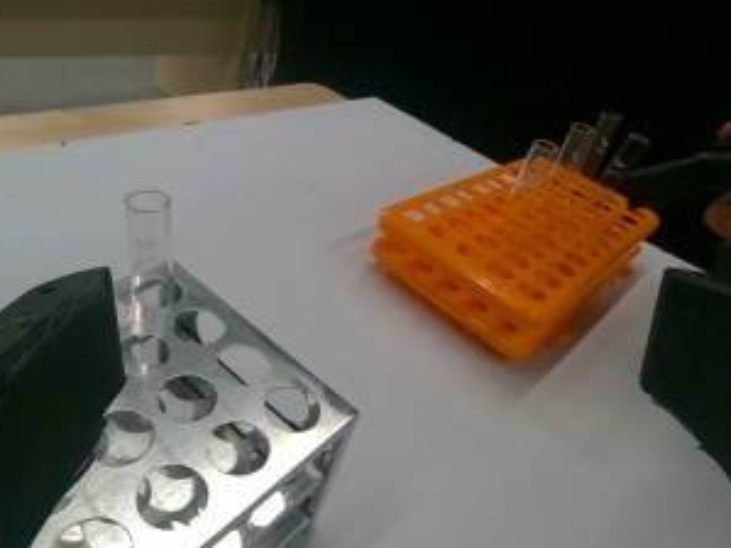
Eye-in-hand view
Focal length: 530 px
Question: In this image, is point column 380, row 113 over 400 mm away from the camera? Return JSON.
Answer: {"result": true}

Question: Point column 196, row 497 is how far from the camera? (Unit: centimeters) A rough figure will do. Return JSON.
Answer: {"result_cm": 14}

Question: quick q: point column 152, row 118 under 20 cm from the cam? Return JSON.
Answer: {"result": false}

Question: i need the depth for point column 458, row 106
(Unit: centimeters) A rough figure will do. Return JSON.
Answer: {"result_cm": 129}

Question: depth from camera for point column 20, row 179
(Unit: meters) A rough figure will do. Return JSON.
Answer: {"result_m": 0.35}

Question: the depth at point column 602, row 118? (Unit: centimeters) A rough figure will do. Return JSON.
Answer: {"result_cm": 42}

